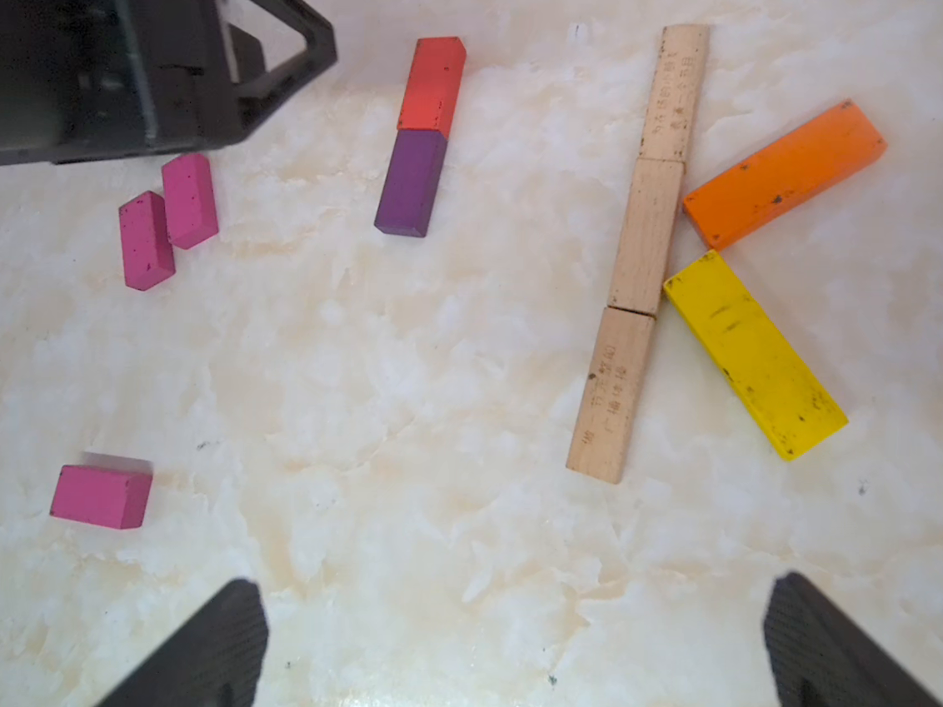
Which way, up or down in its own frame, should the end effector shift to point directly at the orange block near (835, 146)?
The gripper should go up.
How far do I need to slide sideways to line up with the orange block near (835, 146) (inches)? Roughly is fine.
Around 6 inches right.
